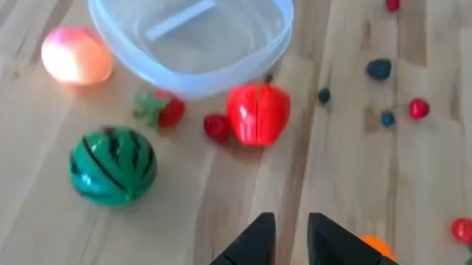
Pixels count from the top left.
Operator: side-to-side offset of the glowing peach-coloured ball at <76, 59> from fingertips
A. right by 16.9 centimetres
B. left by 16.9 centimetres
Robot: B.
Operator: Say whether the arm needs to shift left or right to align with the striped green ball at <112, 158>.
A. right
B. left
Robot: B.
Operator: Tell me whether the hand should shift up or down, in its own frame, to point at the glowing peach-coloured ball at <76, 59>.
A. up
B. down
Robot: A.
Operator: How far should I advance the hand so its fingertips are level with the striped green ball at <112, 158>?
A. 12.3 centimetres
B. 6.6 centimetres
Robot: A.
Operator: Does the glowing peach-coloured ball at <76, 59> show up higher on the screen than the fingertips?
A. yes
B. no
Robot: A.
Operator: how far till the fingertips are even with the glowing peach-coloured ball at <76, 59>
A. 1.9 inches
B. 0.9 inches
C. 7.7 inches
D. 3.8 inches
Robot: C.
